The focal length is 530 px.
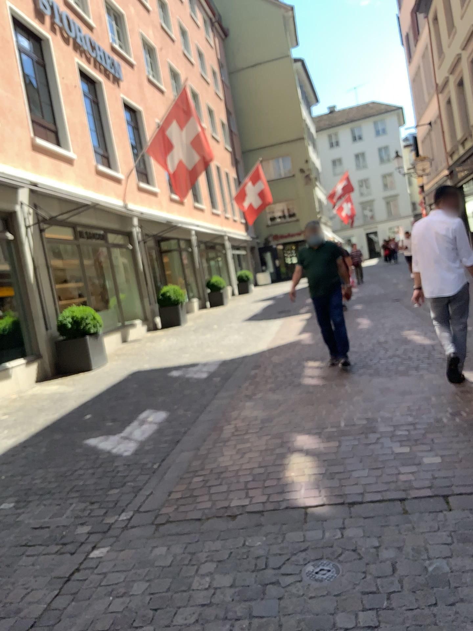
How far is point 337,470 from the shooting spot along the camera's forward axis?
10.5ft

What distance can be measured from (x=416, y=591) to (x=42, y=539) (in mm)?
2045

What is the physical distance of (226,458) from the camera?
3762mm

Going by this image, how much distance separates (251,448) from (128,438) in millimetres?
1298

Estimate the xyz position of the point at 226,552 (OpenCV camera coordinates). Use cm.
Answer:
(-5, 112, 250)

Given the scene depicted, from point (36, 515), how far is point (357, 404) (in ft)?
8.34

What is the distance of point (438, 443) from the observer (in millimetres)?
3336

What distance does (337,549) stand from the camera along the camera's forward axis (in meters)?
2.35

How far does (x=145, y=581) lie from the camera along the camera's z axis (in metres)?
2.38

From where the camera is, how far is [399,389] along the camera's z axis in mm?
4617

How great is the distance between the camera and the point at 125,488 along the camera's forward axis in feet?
11.6

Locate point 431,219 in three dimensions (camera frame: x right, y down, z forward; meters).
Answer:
(1.65, -0.80, 4.54)

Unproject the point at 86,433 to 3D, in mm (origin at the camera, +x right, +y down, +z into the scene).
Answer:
(-1410, 1120, 4980)

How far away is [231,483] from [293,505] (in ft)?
1.83

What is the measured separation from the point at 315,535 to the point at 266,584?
16.4 inches

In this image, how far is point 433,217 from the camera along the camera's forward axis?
14.8ft

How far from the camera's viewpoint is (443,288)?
14.6ft
